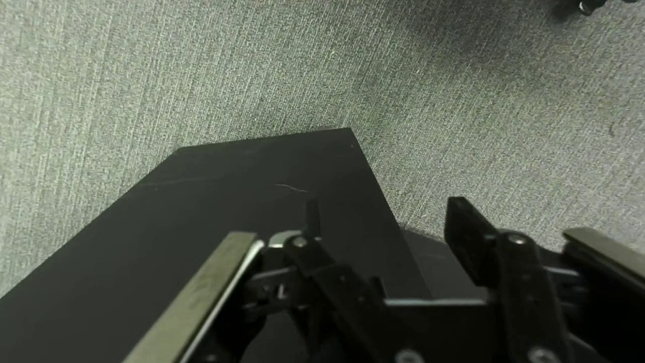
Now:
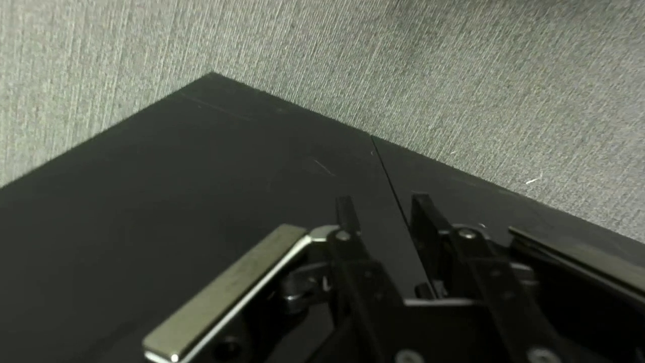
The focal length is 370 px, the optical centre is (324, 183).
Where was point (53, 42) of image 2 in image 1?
[21, 114]
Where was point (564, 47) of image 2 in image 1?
[525, 118]
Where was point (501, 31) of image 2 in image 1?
[464, 103]
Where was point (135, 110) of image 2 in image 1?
[104, 177]
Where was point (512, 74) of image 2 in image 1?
[476, 143]
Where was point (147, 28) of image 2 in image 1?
[116, 101]
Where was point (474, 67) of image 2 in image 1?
[440, 136]
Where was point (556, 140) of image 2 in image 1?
[523, 204]
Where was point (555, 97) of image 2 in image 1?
[519, 164]
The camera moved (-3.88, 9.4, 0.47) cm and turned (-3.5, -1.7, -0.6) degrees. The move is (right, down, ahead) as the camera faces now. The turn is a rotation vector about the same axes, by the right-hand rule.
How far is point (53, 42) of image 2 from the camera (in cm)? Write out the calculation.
Match in image 1: (21, 114)
Lens distortion: small
Corrected for the turn = (21, 114) rotated by (3.5, 1.7, 0.6) degrees = (36, 89)
Disparity in y = 89 - 42 = 47 px
Pixels from centre = 89 - 183 = -94 px
Depth = (focal length * move down - pixels from centre * move ahead) / disparity = (370 * 9.4 - (-94) * 0.47) / 47 = (3478 - (-44.18)) / 47 = 3522.18 / 47 = 74.9 cm
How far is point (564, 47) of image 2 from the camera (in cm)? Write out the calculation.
Match in image 1: (525, 118)
Lens distortion: small
Corrected for the turn = (525, 118) rotated by (3.5, 1.7, 0.6) degrees = (543, 95)
Disparity in y = 95 - 47 = 48 px
Pixels from centre = 95 - 183 = -88 px
Depth = (focal length * move down - pixels from centre * move ahead) / disparity = (370 * 9.4 - (-88) * 0.47) / 48 = (3478 - (-41.36)) / 48 = 3519.36 / 48 = 73.3 cm
